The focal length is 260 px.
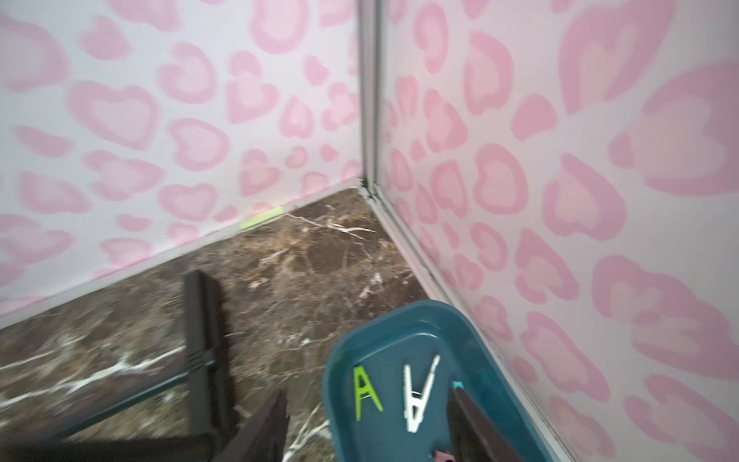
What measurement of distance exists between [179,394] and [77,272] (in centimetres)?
25.5

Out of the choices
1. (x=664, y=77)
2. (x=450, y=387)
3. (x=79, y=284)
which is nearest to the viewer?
(x=450, y=387)

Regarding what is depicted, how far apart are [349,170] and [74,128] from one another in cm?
35.5

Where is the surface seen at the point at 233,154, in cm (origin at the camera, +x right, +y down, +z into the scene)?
(-19.2, -10.3, 37.1)

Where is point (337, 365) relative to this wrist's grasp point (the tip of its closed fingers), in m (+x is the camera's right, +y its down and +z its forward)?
(-0.031, 0.077, 0.170)

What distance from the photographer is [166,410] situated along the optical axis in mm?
289

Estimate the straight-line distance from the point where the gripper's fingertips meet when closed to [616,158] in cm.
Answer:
20.4

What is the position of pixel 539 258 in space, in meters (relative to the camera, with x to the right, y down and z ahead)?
(0.171, 0.025, 0.255)

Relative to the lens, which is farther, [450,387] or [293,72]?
[293,72]

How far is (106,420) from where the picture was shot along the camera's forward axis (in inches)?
11.24

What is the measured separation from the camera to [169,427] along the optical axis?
28.0cm

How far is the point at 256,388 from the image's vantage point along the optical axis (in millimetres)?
299

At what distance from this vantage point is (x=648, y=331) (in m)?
0.19

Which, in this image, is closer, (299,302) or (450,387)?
(450,387)

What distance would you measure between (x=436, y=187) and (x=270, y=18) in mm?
275

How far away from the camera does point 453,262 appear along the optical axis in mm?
397

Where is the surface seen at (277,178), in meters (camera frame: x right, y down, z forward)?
(-0.150, -0.084, 0.433)

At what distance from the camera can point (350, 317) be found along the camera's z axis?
34.5 cm

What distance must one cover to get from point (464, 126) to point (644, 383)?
0.853 feet

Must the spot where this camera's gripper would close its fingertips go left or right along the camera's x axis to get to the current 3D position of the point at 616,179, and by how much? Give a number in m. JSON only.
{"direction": "right", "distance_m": 0.169}

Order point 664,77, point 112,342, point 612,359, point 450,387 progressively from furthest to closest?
point 112,342, point 612,359, point 664,77, point 450,387

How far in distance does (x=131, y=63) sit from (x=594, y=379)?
1.777 feet

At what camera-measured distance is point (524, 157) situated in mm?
230

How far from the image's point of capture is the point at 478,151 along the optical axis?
27.6 centimetres

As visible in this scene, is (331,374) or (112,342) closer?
(331,374)

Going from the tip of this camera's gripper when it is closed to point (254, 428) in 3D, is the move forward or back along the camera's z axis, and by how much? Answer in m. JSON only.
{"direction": "back", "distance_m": 0.030}

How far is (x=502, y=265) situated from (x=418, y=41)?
258 mm
